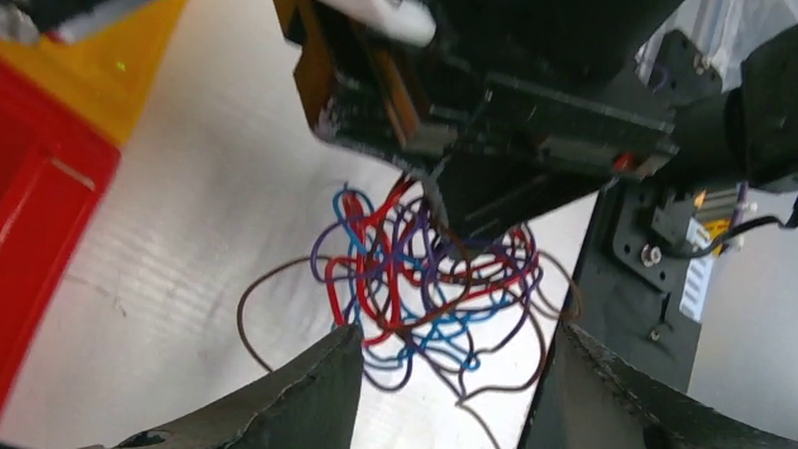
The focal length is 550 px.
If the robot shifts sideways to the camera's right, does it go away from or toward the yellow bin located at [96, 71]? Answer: away from
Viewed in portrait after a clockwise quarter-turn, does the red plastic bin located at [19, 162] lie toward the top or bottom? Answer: top
